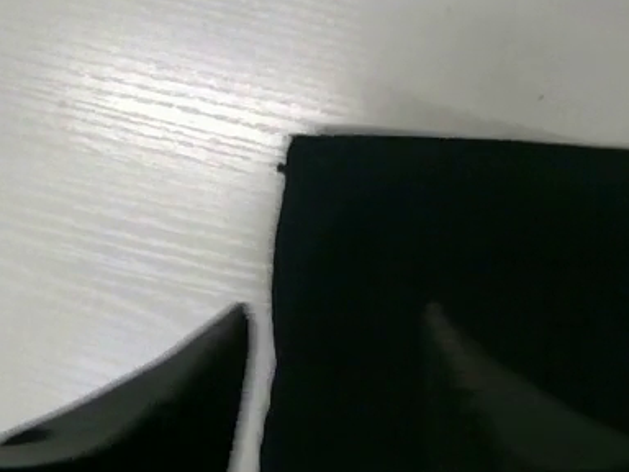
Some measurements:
I'd like the distance from the camera to pixel (456, 382).
[1] 5.2 cm
[2] 9.7 cm
[2]

Pixel (616, 100) and pixel (84, 259): which of them is farther from the lens?
[1] pixel (84, 259)
[2] pixel (616, 100)
[1]

For the log: distance between the skirt at (574, 284) and pixel (574, 184)?
[1] 10.5 cm
[2] 5.8 cm
[3] 3.2 cm
[4] 19.1 cm
[3]

Not the pixel distance, the real one: how far is pixel (426, 31) from pixel (84, 259)?
[1] 13.1 cm
[2] 18.9 cm
[1]

From the camera, how far is the skirt at (574, 284)?
[1] 19.8 cm
[2] 33.9 cm
[1]

Measure how far pixel (616, 100) and pixel (456, 382) are from each other.
[1] 28.3 cm
[2] 13.0 cm
[2]

What's the depth of pixel (574, 184) in this frame?
[1] 52.5 cm
[2] 19.3 cm
[3] 31.8 cm
[2]

Is pixel (426, 31) more in the foreground than pixel (48, 395)?
[1] Yes
[2] No
[1]

